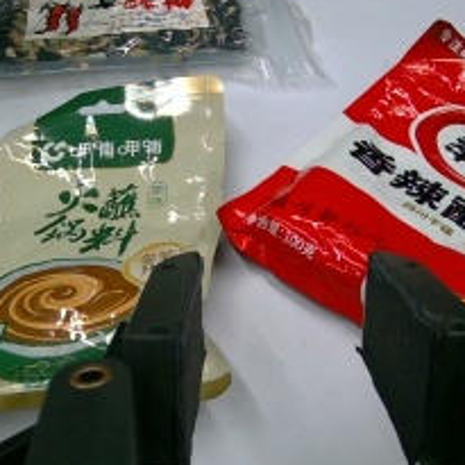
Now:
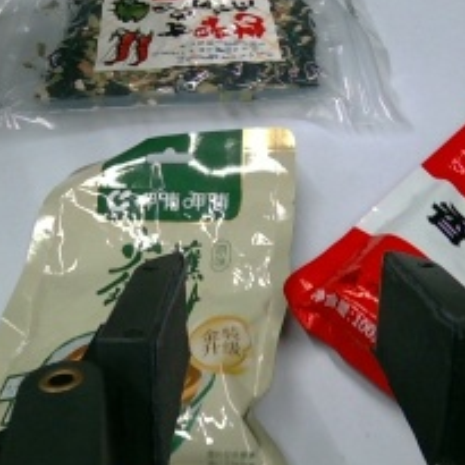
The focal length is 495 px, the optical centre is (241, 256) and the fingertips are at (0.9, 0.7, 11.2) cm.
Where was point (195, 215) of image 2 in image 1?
[130, 160]
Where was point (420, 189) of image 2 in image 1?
[343, 132]
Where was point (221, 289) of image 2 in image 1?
[157, 222]
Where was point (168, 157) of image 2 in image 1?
[102, 109]
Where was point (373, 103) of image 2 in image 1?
[297, 63]
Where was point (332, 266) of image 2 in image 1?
[264, 196]
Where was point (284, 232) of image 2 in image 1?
[216, 169]
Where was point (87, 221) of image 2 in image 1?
[22, 172]
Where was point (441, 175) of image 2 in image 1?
[361, 120]
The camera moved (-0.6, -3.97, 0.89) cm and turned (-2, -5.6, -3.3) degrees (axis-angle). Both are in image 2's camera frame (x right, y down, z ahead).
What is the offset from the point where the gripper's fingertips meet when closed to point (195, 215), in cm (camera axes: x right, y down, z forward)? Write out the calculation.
In image 1: (130, 160)
Lens distortion: small
Without the rotation = (130, 160) rotated by (2, 5.6, 3.3) degrees = (185, 139)
Shift in y = 139 - 215 = -76 px
Pixels from centre = 139 - 256 = -117 px
Depth = (focal length * move down - pixels from centre * move ahead) / shift = (495 * (-3.97) - (-117) * 0.89) / (-76) = (-1965.15 - (-104.13)) / (-76) = -1861.02 / (-76) = 24.5 cm
Right of the camera = (x - centre x) * depth / focal length = (195 - 241) * 24.5 / 495 = -2.3 cm
Down from the camera = (y - centre y) * depth / focal length = (215 - 256) * 24.5 / 495 = -2.0 cm
Offset = (right, down, depth) - fingertips = (-2.3, -2.0, 24.5) - (0.9, 0.7, 11.2) = (-3.2, -2.7, 13.3) cm
Is that point where the fingertips would close? no
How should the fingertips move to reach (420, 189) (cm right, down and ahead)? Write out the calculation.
In image 1: (343, 132)
Lens distortion: small
Without the rotation = (343, 132) rotated by (2, 5.6, 3.3) degrees = (404, 118)
Shift in y = 118 - 189 = -71 px
Pixels from centre = 118 - 256 = -138 px
Depth = (focal length * move down - pixels from centre * move ahead) / shift = (495 * (-3.97) - (-138) * 0.89) / (-71) = (-1965.15 - (-122.82)) / (-71) = -1842.33 / (-71) = 25.9 cm
Right of the camera = (x - centre x) * depth / focal length = (420 - 241) * 25.9 / 495 = 9.4 cm
Down from the camera = (y - centre y) * depth / focal length = (189 - 256) * 25.9 / 495 = -3.5 cm
Offset = (right, down, depth) - fingertips = (9.4, -3.5, 25.9) - (0.9, 0.7, 11.2) = (8.5, -4.2, 14.7) cm
Is that point where the fingertips would close? no
